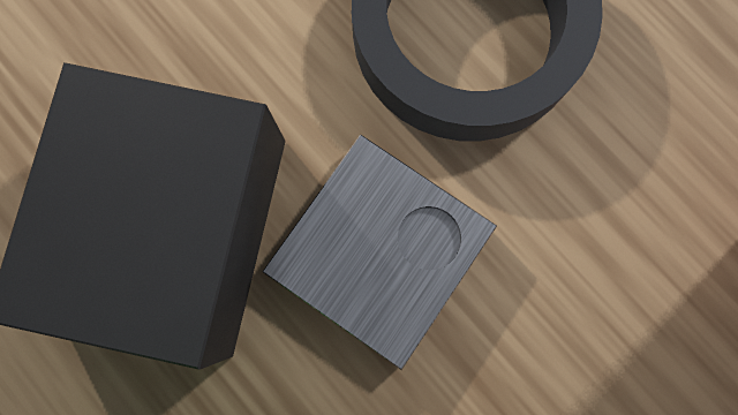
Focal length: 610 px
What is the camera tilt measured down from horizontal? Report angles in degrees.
81
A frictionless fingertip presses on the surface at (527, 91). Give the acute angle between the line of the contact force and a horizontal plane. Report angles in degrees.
90
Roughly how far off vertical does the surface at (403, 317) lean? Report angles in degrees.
90
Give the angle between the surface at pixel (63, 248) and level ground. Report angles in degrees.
0
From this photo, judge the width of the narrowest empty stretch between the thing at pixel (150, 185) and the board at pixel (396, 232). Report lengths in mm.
6
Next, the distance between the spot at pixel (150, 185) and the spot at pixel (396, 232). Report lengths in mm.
97
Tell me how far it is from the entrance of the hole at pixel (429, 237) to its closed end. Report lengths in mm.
3
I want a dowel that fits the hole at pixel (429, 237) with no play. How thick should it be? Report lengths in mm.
26
